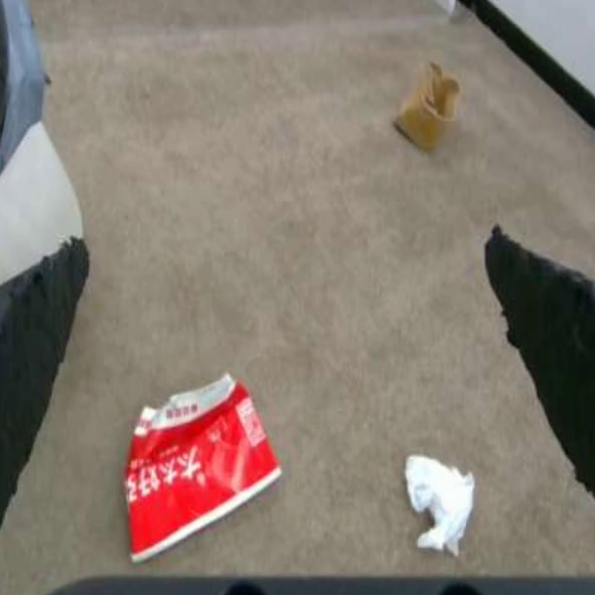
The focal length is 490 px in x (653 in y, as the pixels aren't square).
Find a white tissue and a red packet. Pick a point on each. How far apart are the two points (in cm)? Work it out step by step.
White tissue: at (440, 499), depth ≈ 54.0 cm
Red packet: at (198, 466), depth ≈ 49.6 cm
Gap across the image ≈ 26.6 cm
Depth gap = 54.0 - 49.6 = 4.4 cm
Total distance = √(gap across the image² + depth gap²) = √(26.6² + 4.4²) = 27.0 cm
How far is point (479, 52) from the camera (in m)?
1.352
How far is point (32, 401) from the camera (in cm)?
10.0
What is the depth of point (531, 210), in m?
0.980
